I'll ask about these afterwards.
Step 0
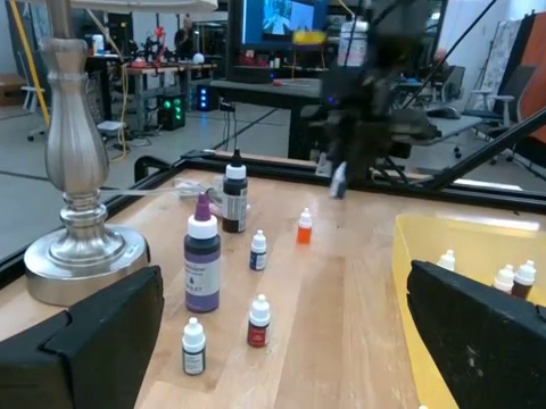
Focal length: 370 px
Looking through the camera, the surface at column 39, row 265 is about 0.344 meters away.
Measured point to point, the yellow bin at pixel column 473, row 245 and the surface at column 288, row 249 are 0.222 meters apart.
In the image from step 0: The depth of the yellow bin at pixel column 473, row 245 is 0.450 meters.
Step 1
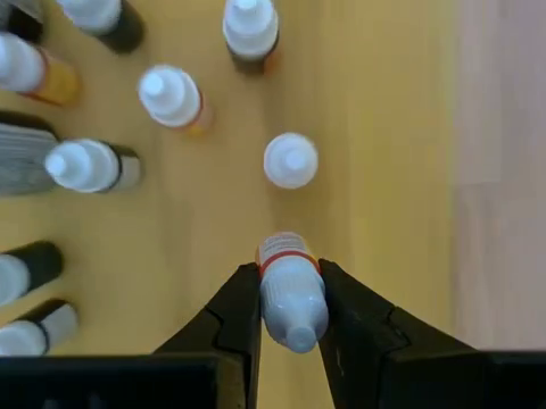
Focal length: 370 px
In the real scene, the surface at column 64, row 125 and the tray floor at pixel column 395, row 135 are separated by 0.137 meters, point to point.
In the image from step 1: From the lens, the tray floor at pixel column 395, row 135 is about 0.152 meters away.
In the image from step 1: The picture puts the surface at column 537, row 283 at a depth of 0.159 meters.
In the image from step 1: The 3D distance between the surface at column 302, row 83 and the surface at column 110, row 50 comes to 0.079 meters.
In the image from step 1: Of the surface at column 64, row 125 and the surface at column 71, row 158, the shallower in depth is the surface at column 71, row 158.
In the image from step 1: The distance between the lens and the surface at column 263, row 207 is 0.154 meters.
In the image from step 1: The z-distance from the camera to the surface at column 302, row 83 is 0.149 meters.
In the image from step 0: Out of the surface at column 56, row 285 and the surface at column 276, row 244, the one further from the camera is the surface at column 276, row 244.
